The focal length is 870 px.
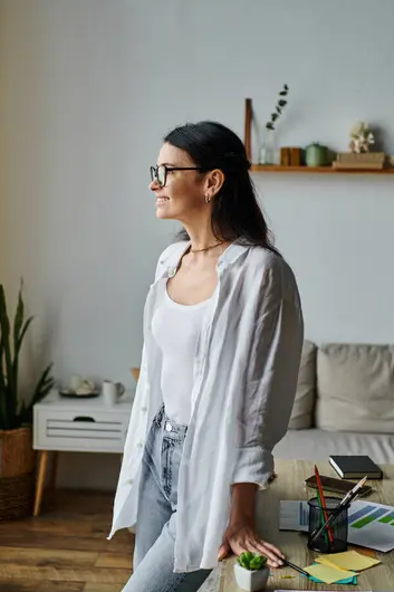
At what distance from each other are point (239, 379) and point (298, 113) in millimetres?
2572

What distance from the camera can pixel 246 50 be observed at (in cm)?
396

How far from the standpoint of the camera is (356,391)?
372 centimetres

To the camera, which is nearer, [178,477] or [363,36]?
[178,477]

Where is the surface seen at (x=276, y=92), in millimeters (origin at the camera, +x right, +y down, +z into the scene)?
(362, -931, 3962)

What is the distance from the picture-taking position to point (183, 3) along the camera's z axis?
3.98 metres

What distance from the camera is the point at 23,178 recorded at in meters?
4.09

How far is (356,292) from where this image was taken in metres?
4.03

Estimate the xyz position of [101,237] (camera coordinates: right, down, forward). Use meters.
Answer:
(-0.45, -0.28, 4.09)

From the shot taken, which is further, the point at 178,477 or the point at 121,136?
the point at 121,136

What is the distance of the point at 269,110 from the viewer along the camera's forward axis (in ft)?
13.0

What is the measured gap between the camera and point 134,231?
4.07 m

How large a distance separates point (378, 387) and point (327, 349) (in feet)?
0.93

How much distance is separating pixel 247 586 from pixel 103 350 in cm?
273

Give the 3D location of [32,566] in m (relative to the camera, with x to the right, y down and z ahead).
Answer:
(-0.61, 1.01, 3.24)

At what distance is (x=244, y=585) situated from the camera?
57.9 inches

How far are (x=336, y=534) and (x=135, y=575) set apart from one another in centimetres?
38

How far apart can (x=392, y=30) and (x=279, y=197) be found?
904 mm

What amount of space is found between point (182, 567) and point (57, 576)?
174 cm

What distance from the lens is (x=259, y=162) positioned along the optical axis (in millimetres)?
3912

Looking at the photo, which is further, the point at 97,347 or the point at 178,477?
the point at 97,347
